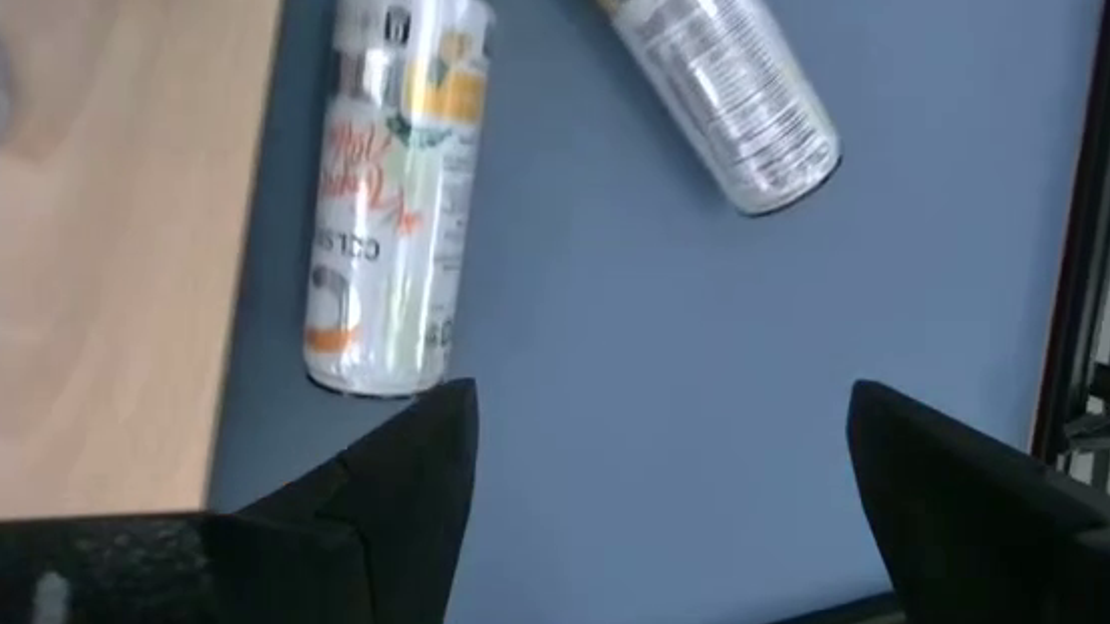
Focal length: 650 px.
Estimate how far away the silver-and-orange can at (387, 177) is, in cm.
23.4
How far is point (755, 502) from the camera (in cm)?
39.1
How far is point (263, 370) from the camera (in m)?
0.283
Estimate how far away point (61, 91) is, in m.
0.208
